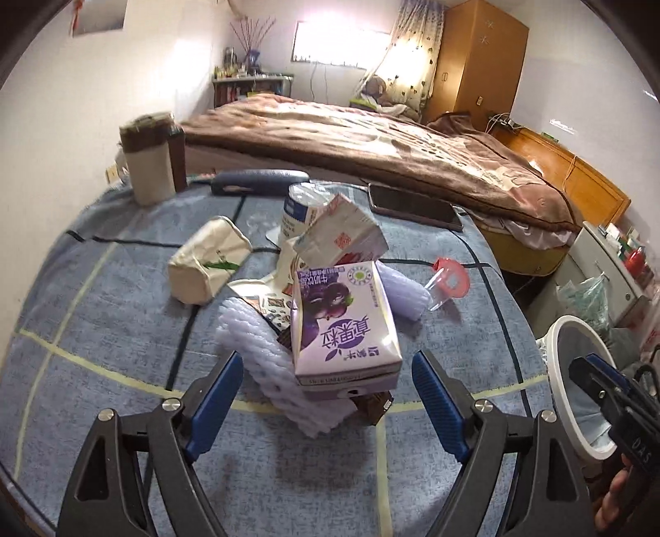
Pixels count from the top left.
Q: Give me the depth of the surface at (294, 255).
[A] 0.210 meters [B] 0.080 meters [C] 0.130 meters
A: A
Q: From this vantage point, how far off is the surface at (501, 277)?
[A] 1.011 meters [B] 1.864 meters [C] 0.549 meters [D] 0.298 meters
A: D
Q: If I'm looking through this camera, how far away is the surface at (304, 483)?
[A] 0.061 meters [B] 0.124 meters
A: B
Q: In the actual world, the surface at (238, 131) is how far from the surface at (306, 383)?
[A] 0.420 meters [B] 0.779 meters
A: B
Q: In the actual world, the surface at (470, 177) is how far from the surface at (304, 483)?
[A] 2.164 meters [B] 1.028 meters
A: B
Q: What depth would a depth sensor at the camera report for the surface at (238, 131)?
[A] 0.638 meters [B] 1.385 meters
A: A
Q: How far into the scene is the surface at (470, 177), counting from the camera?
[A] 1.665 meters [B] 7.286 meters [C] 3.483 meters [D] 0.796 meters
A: D
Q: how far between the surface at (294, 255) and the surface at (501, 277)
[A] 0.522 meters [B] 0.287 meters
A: B
